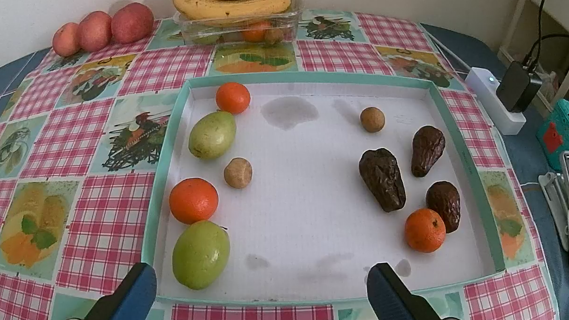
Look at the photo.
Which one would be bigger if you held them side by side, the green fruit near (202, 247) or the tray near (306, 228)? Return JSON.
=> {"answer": "tray"}
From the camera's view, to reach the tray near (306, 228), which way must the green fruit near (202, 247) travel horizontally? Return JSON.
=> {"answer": "right"}
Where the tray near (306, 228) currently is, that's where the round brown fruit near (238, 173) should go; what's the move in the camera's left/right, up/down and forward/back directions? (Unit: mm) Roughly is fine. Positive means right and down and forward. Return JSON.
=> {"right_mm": 56, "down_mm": 46, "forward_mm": -8}
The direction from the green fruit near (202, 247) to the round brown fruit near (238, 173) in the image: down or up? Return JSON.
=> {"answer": "up"}
